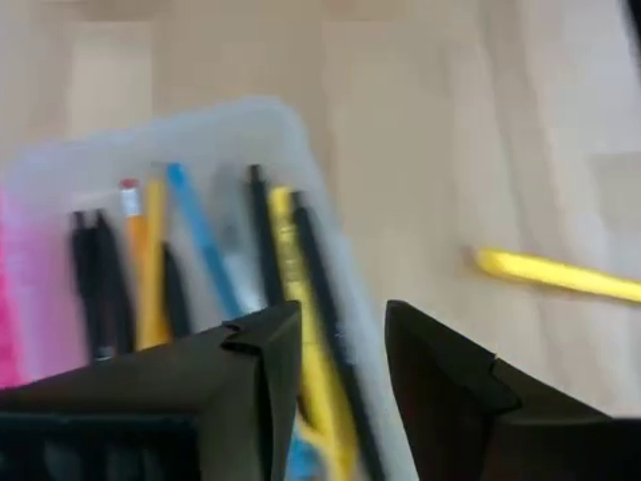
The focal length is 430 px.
Which has the lower depth value, the spot at pixel 150,64 or the spot at pixel 43,169?

spot at pixel 43,169

Determine the distance from the spot at pixel 179,318 to the spot at pixel 640,51. [cm] Number only.

30.3

Estimate depth: the spot at pixel 212,62. [cm] Number only.

23.6

What is the direct line distance between the spot at pixel 522,118 and the spot at pixel 150,64 in cm? Number only.

20.8

Can you tell how far the spot at pixel 640,51 is from the camera in cm? Number only.

27.0

Please report the distance between the lens and the spot at pixel 522,118. [cm] Number only.

24.8

Is the spot at pixel 199,282 less than 30 cm from the camera?

Yes.

